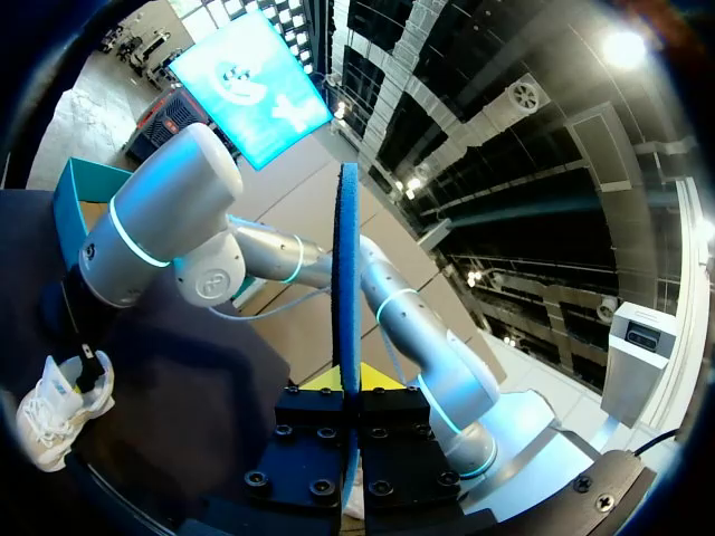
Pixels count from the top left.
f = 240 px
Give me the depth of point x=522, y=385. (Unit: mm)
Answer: It's roughly 1978 mm from the lens.
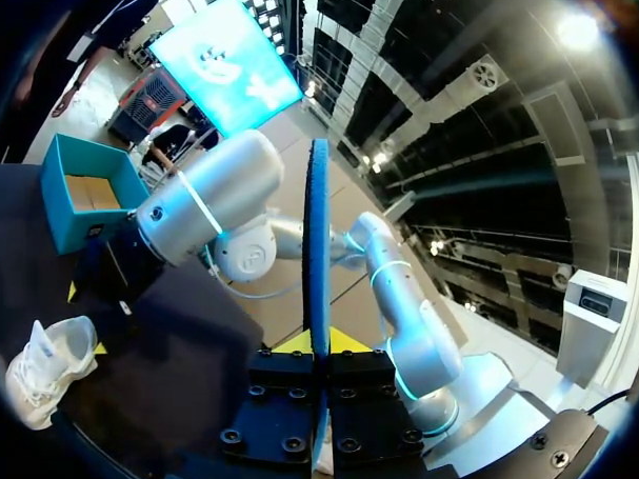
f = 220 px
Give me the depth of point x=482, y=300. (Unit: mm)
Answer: It's roughly 6658 mm from the lens.
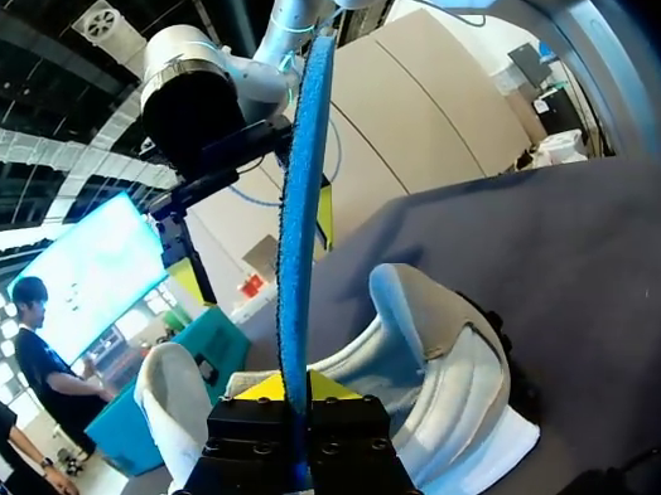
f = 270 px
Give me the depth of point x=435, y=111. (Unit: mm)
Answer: It's roughly 2068 mm from the lens.
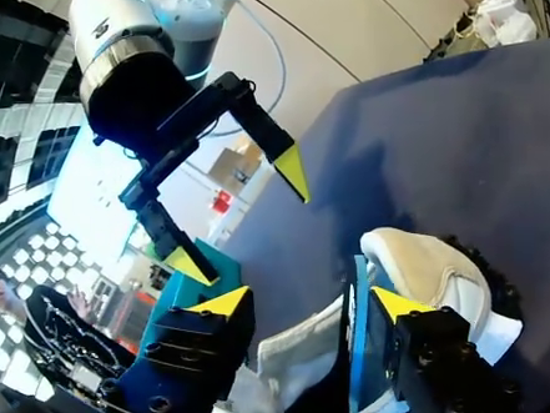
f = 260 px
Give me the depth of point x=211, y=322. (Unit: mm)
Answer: It's roughly 85 mm from the lens.
